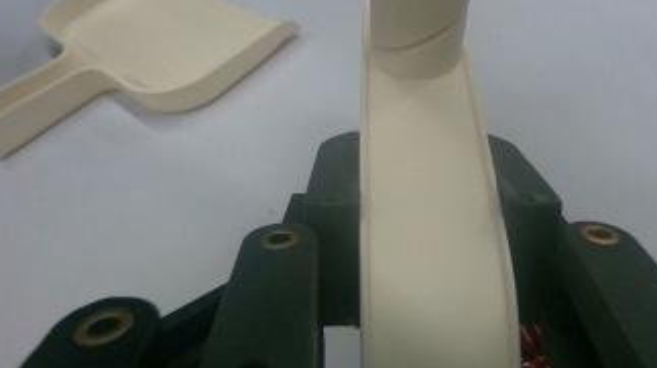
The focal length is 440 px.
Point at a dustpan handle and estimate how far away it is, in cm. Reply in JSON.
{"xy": [7, 118], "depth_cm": 23.9}
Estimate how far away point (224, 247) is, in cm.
19.6
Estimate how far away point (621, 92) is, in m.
0.230
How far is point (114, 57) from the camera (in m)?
0.295
